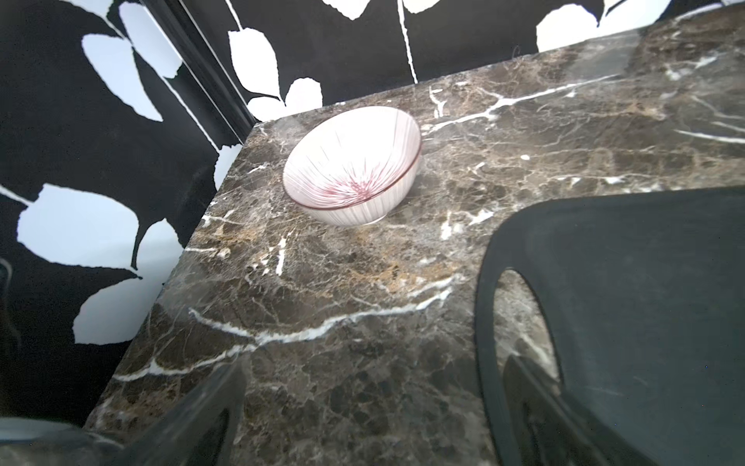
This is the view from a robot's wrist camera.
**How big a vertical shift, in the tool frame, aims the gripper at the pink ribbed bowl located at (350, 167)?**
Up by 2.2 centimeters.

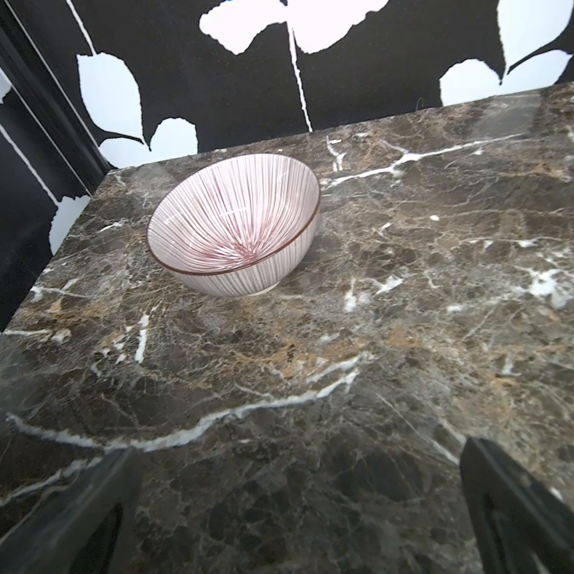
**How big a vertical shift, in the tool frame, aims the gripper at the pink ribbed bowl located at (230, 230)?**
Up by 0.6 centimeters.

